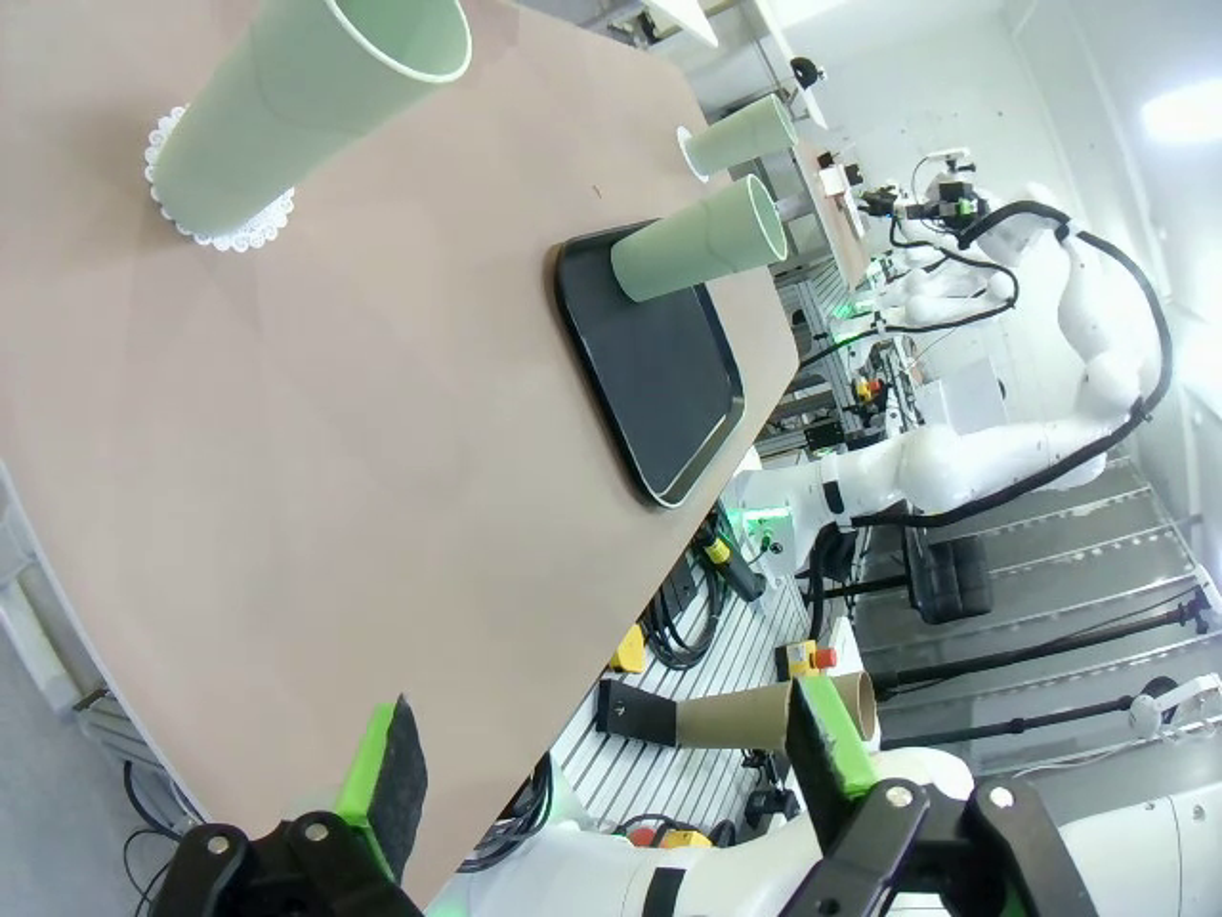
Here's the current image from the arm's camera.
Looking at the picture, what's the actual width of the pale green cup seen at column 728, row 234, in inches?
Somewhere near 2.6 inches.

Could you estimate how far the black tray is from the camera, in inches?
27.9 inches.

